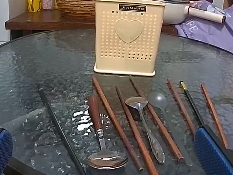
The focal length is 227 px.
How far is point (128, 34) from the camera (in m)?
0.456
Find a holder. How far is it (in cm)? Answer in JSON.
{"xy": [128, 40], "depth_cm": 46.1}
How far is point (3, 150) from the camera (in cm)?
9.6
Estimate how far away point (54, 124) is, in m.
0.312
